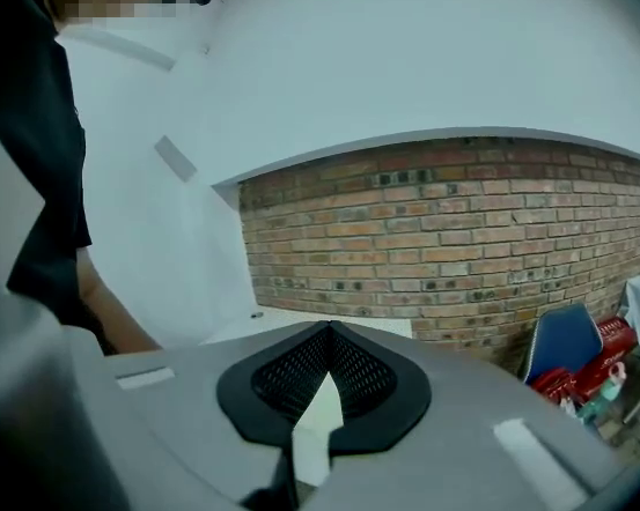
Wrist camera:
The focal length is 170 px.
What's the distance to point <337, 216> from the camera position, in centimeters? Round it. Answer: Point <337, 216> sits about 68 cm away.
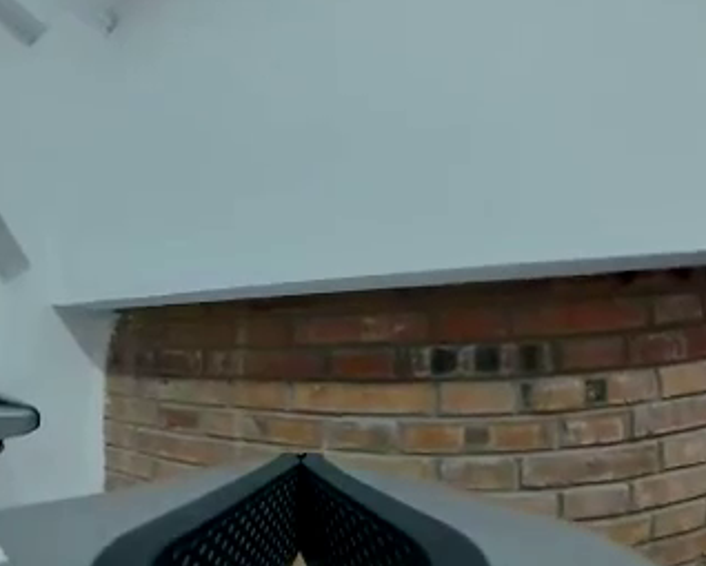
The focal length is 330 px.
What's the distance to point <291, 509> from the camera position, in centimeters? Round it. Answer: Point <291, 509> sits about 9 cm away.
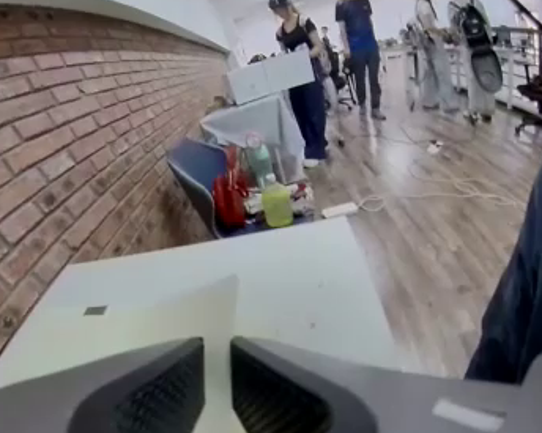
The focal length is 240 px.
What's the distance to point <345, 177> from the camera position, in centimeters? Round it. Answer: Point <345, 177> sits about 193 cm away.
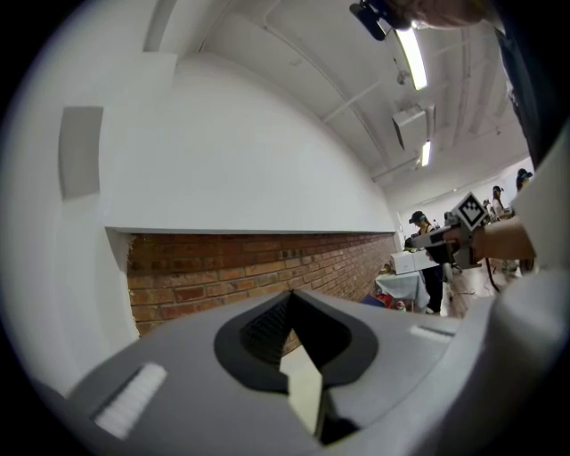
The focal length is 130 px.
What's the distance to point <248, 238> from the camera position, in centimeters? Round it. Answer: Point <248, 238> sits about 65 cm away.
